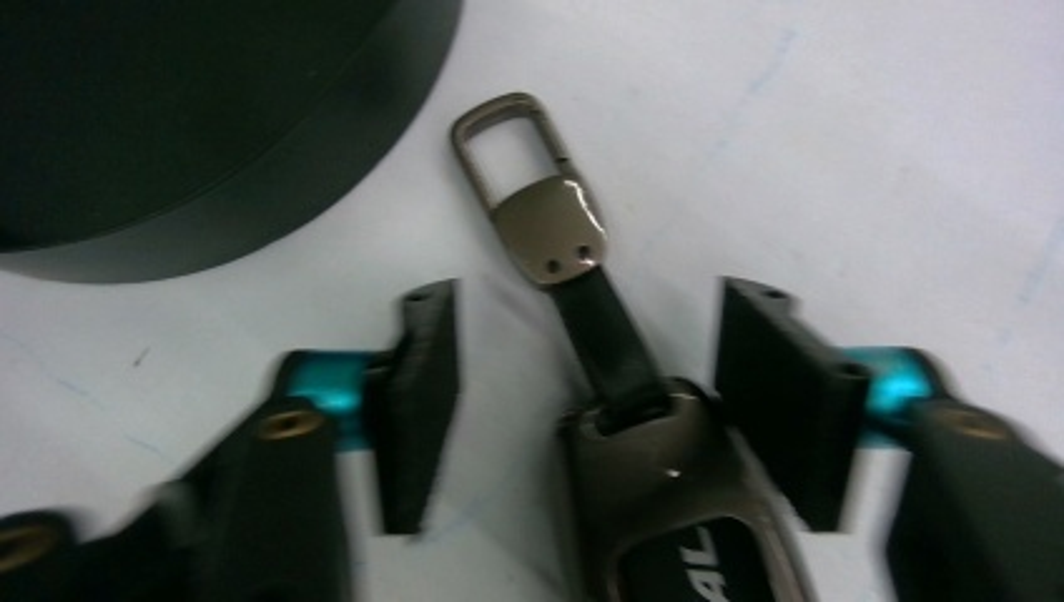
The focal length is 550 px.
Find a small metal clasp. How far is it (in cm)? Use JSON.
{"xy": [545, 219], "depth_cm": 10.9}
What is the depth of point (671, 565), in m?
0.094
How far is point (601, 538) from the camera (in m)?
0.092
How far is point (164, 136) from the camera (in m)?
0.118
